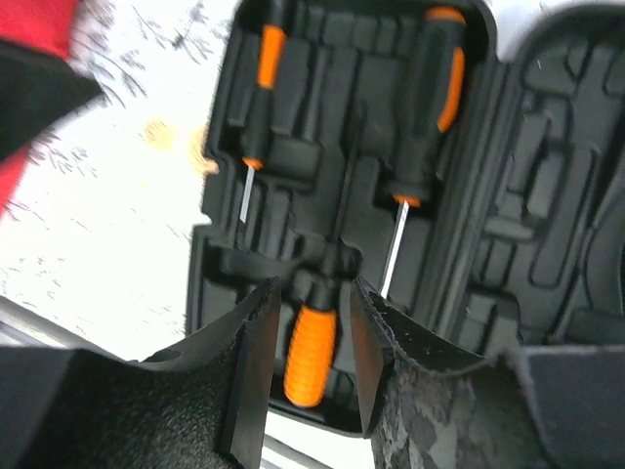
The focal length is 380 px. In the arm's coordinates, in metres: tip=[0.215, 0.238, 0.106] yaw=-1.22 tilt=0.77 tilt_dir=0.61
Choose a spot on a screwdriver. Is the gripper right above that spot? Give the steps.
Screwdriver: pixel (311, 351)
Where the gripper would land: (348, 253)
Error right in the image ≈ -0.021 m
Error up in the image ≈ -0.060 m
Image right, in the arm's axes = (cos(yaw), sin(yaw)) = (cos(-1.22), sin(-1.22)) = (0.344, -0.939)
Image up, in the arm's axes = (-sin(yaw), cos(yaw)) = (0.939, 0.344)
Move = error right × image right + error up × image up = -0.021 × (0.344, -0.939) + (-0.060) × (0.939, 0.344) = (-0.064, -0.001) m
Target = tip + move = (0.215, 0.238) + (-0.064, -0.001) = (0.151, 0.237) m
Distance to move = √((-0.064)² + (-0.001)²) = 0.064 m
Lined up (within 0.02 m)? 0.064 ≥ 0.02, so no
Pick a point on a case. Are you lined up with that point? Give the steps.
Case: pixel (511, 259)
Where the gripper would land: (348, 253)
Error right in the image ≈ 0.092 m
Error up in the image ≈ -0.003 m
Image right, in the arm's axes = (cos(yaw), sin(yaw)) = (cos(-1.22), sin(-1.22)) = (0.344, -0.939)
Image up, in the arm's axes = (-sin(yaw), cos(yaw)) = (0.939, 0.344)
Move = error right × image right + error up × image up = 0.092 × (0.344, -0.939) + (-0.003) × (0.939, 0.344) = (0.029, -0.087) m
Target = tip + move = (0.215, 0.238) + (0.029, -0.087) = (0.244, 0.151) m
Distance to move = √(0.029² + (-0.087)²) = 0.092 m
Lined up (within 0.02 m)? 0.092 ≥ 0.02, so no
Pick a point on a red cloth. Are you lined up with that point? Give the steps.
Red cloth: pixel (37, 24)
Where the gripper would land: (348, 253)
Error right in the image ≈ -0.212 m
Error up in the image ≈ 0.147 m
Image right, in the arm's axes = (cos(yaw), sin(yaw)) = (cos(-1.22), sin(-1.22)) = (0.344, -0.939)
Image up, in the arm's axes = (-sin(yaw), cos(yaw)) = (0.939, 0.344)
Move = error right × image right + error up × image up = -0.212 × (0.344, -0.939) + 0.147 × (0.939, 0.344) = (0.065, 0.250) m
Target = tip + move = (0.215, 0.238) + (0.065, 0.250) = (0.280, 0.488) m
Distance to move = √(0.065² + 0.250²) = 0.258 m
Lined up (within 0.02 m)? 0.258 ≥ 0.02, so no
